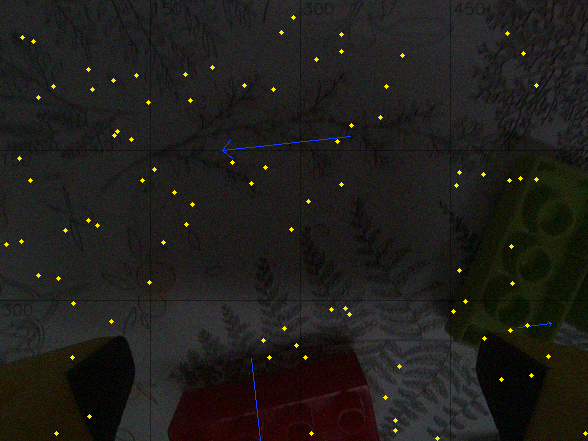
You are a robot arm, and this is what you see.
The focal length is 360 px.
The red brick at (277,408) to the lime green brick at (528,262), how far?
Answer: around 9.3 centimetres
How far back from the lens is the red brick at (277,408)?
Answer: around 11.0 centimetres
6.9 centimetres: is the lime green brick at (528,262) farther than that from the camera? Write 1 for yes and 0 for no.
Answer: 1
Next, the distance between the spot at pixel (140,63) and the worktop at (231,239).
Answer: around 6.1 centimetres
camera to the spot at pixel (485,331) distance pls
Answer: around 12.1 centimetres
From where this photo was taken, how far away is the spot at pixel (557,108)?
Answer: around 11.9 centimetres
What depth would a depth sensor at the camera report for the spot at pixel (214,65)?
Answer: around 11.0 centimetres
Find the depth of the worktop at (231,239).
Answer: around 11.9 centimetres
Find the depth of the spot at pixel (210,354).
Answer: around 12.5 centimetres
